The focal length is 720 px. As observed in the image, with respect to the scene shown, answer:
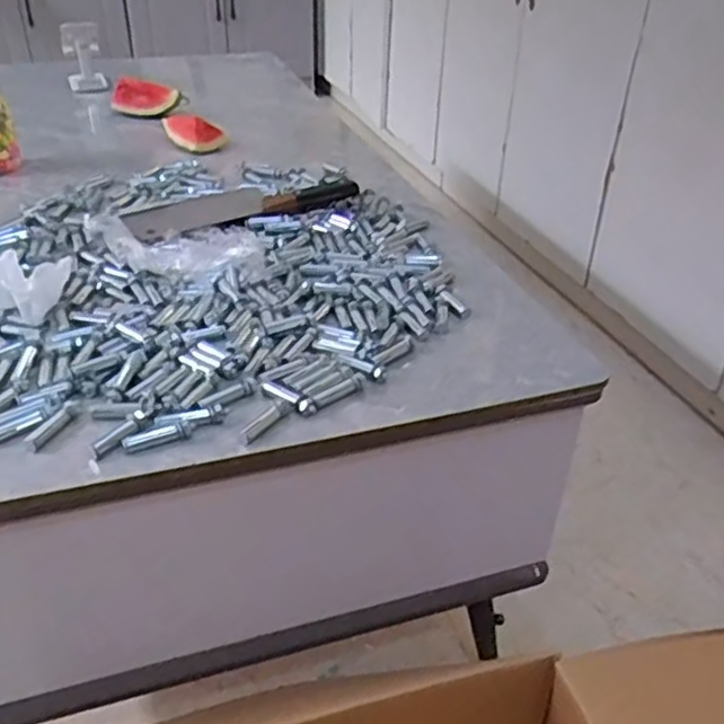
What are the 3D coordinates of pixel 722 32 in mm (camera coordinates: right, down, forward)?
(549, -503, 1105)

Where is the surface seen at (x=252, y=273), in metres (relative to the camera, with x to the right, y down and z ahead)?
(-0.114, -0.092, 0.755)

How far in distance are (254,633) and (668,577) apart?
0.66 m

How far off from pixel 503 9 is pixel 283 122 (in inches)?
29.10

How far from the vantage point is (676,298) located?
1.35 m

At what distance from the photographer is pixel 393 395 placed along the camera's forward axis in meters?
0.62

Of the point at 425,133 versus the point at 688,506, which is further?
the point at 425,133

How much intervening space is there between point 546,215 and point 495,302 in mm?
1054

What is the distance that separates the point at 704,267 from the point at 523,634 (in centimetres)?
71.6

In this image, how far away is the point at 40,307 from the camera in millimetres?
679

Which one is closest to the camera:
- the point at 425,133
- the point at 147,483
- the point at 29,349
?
the point at 147,483

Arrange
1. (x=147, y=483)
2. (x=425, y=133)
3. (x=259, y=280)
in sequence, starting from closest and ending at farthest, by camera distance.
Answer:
(x=147, y=483) → (x=259, y=280) → (x=425, y=133)

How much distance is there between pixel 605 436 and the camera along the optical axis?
4.130 ft

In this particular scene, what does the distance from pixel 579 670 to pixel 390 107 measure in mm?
2127

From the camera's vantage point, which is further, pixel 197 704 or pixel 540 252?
pixel 540 252

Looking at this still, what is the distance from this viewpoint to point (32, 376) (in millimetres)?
615

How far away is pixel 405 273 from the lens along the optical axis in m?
0.78

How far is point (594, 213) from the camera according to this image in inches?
60.15

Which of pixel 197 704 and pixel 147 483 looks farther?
pixel 197 704

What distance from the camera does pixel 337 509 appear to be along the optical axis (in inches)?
29.86

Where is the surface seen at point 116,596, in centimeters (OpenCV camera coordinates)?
(-22.7, 21.6, 67.0)

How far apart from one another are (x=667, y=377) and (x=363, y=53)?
5.373 ft

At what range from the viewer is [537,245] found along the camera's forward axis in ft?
5.82
